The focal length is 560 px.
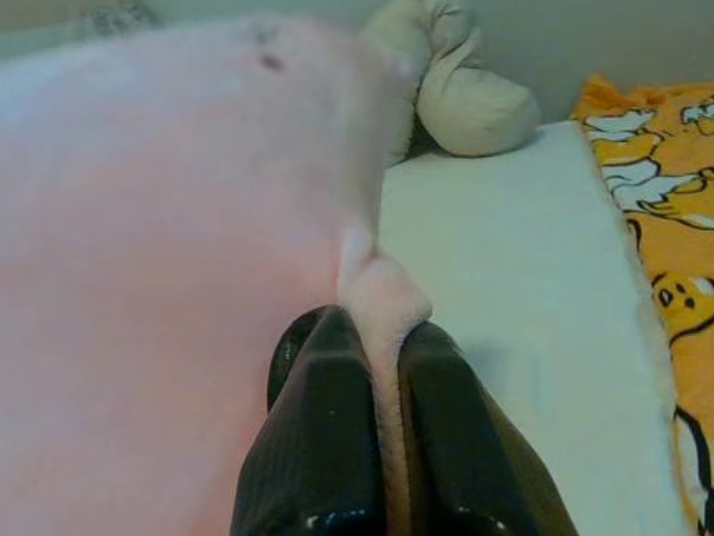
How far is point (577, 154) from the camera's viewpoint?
899 millimetres

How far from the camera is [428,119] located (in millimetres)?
1029

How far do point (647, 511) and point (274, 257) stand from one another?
304mm

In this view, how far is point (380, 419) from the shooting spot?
0.07 metres

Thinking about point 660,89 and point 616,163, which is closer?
point 616,163

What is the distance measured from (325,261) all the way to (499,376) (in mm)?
375

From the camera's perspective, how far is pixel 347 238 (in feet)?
0.37

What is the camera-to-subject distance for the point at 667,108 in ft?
3.14

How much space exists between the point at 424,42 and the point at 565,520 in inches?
40.72

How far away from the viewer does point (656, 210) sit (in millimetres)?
645

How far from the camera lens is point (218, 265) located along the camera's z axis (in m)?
0.12

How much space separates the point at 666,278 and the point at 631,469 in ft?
0.73

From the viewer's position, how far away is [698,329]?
43.3cm

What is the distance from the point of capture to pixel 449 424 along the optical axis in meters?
0.07

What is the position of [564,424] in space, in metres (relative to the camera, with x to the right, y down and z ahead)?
(0.143, 0.109, 0.396)

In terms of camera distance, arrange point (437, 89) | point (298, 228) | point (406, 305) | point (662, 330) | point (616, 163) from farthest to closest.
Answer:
1. point (437, 89)
2. point (616, 163)
3. point (662, 330)
4. point (298, 228)
5. point (406, 305)

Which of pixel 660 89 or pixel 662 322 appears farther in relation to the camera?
pixel 660 89

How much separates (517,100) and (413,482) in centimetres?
98.5

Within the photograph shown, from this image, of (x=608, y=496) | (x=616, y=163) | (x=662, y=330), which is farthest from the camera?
(x=616, y=163)

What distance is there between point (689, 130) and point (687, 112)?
7.6 centimetres

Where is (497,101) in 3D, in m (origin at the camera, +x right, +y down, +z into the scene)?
(0.231, -0.273, 0.962)

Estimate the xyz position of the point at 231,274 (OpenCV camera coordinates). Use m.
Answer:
(-0.027, 0.002, 0.118)

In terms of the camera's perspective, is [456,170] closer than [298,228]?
No
